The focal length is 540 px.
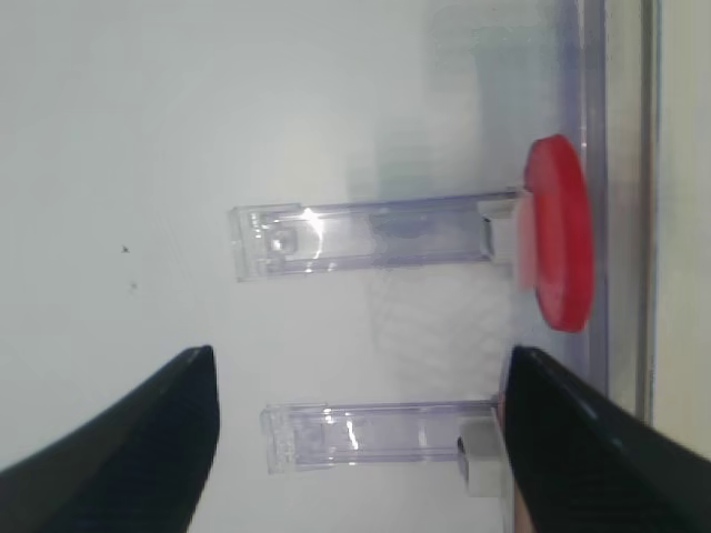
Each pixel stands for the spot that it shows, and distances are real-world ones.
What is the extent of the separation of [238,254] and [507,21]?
176 millimetres

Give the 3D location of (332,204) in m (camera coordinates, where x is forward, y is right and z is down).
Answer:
(0.280, -0.012, -0.019)

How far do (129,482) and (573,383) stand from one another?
0.075 metres

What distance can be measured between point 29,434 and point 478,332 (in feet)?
0.895

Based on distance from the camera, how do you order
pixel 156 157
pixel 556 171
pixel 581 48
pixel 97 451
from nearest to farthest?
1. pixel 97 451
2. pixel 556 171
3. pixel 581 48
4. pixel 156 157

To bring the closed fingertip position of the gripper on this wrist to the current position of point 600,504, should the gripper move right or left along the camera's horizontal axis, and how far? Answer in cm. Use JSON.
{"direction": "right", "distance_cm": 3.3}

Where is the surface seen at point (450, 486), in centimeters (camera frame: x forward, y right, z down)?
(31.0, 5.3, 13.9)

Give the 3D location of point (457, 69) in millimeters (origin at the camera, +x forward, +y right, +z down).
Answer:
(260, 48, -82)

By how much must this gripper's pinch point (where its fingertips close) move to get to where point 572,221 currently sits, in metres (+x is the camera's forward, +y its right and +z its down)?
(0.077, 0.077, -0.035)

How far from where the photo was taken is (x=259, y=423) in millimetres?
313

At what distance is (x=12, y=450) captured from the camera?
333 mm

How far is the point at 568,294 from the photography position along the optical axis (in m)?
0.212

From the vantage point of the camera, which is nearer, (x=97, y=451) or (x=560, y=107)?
(x=97, y=451)

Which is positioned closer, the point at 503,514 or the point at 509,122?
the point at 509,122

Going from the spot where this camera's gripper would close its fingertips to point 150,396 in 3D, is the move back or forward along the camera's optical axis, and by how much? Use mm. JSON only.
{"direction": "back", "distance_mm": 29}

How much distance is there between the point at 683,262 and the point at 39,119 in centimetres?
33.4

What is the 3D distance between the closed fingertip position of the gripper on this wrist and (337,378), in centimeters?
18.8

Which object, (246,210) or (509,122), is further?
(246,210)

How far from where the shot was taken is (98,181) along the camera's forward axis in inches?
11.38

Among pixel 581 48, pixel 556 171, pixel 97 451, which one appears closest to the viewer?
pixel 97 451

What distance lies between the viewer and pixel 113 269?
30.0cm

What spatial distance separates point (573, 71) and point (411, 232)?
0.351 feet

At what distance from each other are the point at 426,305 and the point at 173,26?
18.9cm

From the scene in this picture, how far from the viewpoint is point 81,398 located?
1.050 feet

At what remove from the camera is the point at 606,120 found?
25.8 cm

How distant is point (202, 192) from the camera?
11.22 inches

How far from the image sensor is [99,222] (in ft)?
0.965
